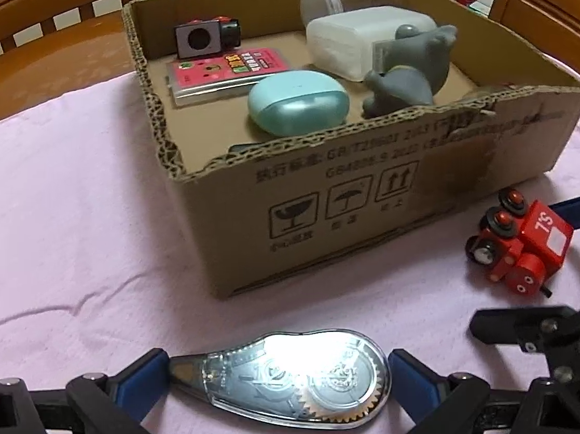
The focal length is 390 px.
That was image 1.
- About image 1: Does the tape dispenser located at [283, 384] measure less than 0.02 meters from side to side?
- Nope.
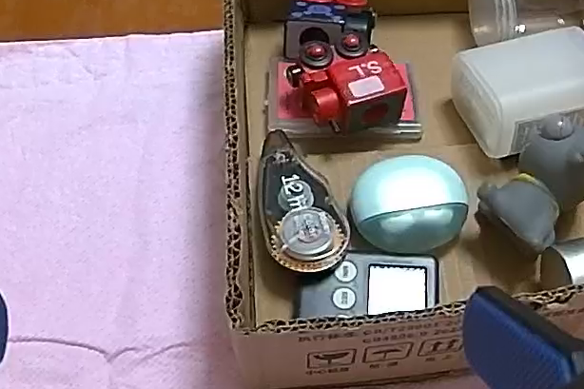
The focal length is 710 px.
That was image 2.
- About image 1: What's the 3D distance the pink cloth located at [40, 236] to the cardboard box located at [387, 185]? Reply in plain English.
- I'd say 0.187 meters.
